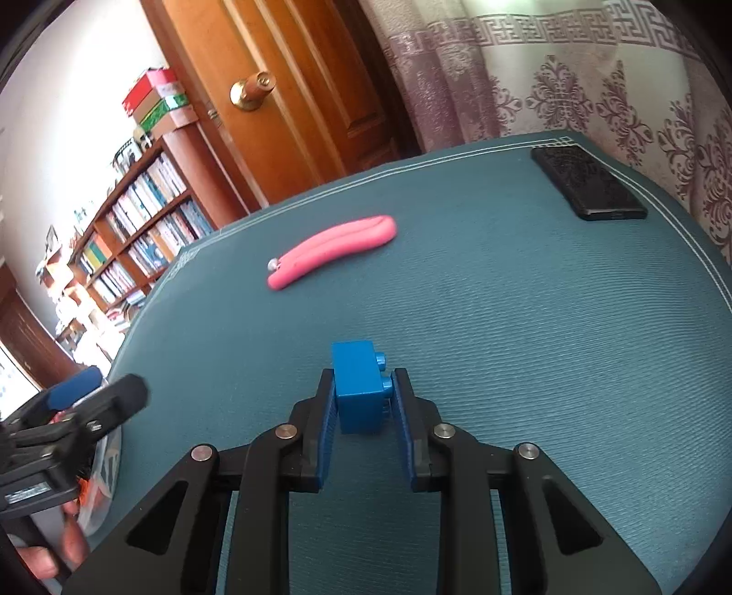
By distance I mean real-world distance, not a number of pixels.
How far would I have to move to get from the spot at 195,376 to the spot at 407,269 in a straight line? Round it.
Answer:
approx 21 centimeters
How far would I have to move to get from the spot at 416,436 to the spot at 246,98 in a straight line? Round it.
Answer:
approx 56 centimeters
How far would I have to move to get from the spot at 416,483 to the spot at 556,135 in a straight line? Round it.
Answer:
approx 45 centimeters
